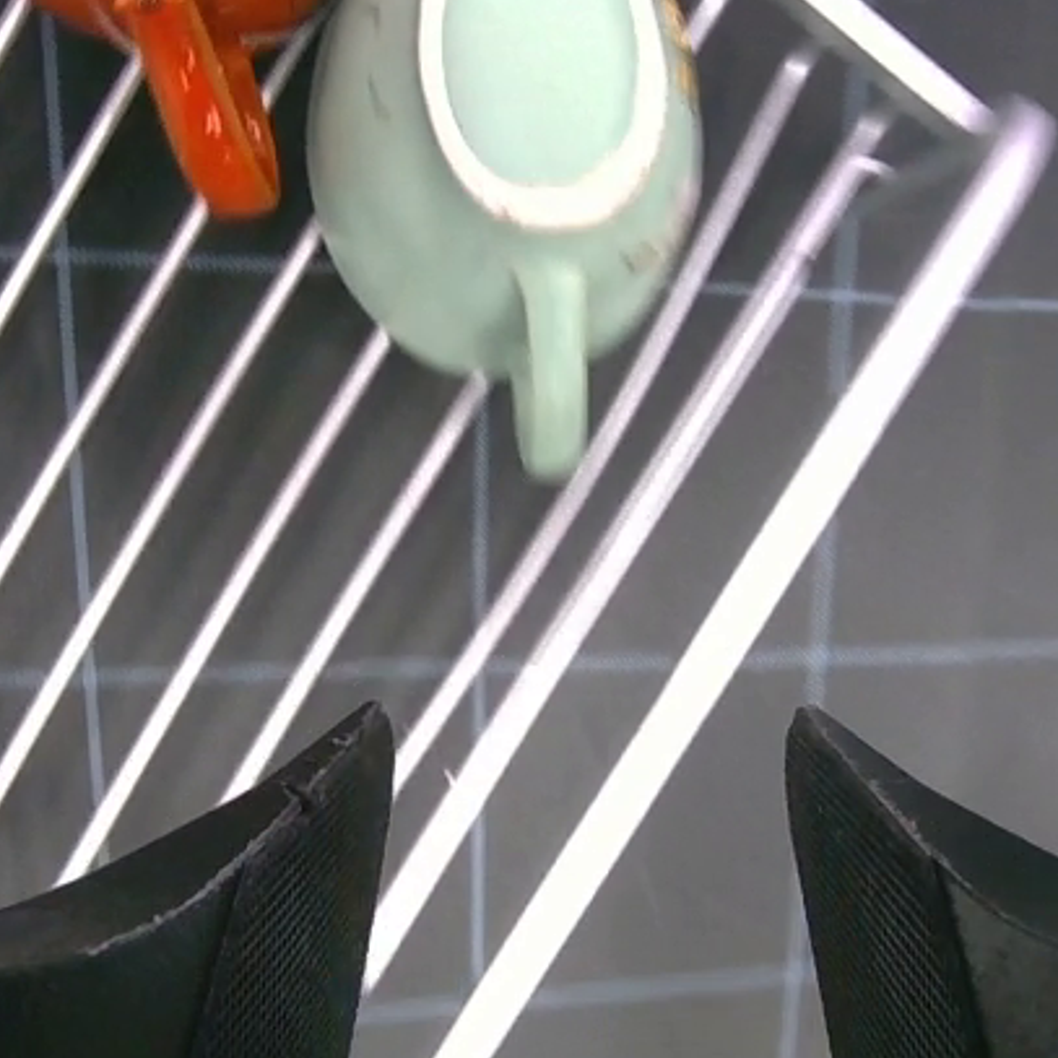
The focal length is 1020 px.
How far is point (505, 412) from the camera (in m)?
0.28
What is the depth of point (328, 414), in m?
0.27
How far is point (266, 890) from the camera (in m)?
0.09
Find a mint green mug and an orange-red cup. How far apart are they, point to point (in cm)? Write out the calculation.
Mint green mug: at (544, 162), depth ≈ 17.1 cm
Orange-red cup: at (196, 42), depth ≈ 17.0 cm
Gap in the image plane ≈ 6.2 cm
Depth gap = 17.1 − 17.0 = 0.1 cm
Straight-line distance = √(gap in the image plane² + depth gap²) = √(6.2² + 0.1²) = 6.2 cm
